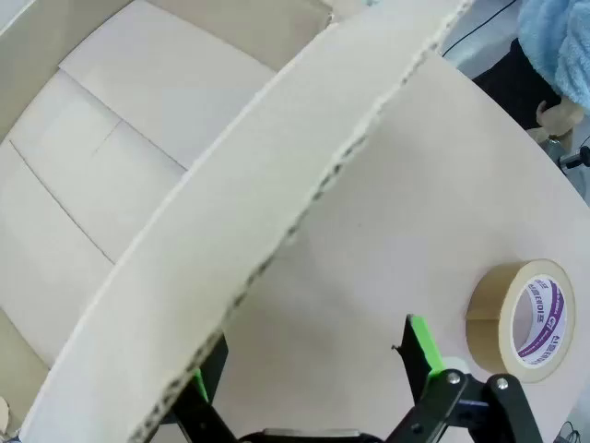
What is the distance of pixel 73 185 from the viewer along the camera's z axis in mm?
246

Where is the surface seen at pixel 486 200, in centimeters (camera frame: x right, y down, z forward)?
(18.8, -2.8, 28.7)

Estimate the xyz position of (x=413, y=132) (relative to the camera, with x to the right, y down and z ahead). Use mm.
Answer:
(111, -91, 290)

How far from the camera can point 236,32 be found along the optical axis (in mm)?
257

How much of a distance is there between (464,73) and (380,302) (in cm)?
161.4

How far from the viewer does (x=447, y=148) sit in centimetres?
29.1

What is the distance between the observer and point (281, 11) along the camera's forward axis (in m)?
0.20

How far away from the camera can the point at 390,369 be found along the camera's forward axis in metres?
0.25

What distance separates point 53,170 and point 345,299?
287 millimetres

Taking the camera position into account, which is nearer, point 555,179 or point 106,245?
point 106,245

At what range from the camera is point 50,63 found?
244 mm

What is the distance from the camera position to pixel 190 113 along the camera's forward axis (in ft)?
0.87

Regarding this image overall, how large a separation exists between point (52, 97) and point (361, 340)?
1.251ft

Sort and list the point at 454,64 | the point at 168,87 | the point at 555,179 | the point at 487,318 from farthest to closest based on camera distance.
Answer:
the point at 454,64 > the point at 555,179 > the point at 168,87 > the point at 487,318

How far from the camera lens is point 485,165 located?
0.29 m

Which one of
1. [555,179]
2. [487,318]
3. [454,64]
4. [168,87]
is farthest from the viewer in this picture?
[454,64]

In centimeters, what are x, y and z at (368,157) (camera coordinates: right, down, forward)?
(6.4, -6.3, 28.0)

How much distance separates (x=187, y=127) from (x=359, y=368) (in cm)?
24.8

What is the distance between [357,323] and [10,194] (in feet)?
1.15

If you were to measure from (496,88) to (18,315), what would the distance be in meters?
1.04

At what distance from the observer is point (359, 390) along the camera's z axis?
0.25m

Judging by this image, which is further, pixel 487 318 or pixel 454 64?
pixel 454 64

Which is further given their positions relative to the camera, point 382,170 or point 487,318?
point 382,170
